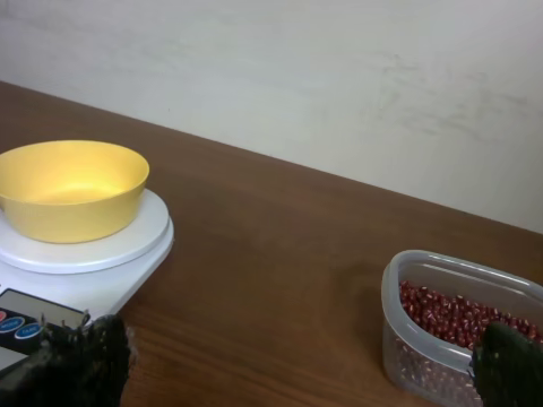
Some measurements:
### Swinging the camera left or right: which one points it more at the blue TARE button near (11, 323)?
Left

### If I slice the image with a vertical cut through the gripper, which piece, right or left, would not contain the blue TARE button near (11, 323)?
Right

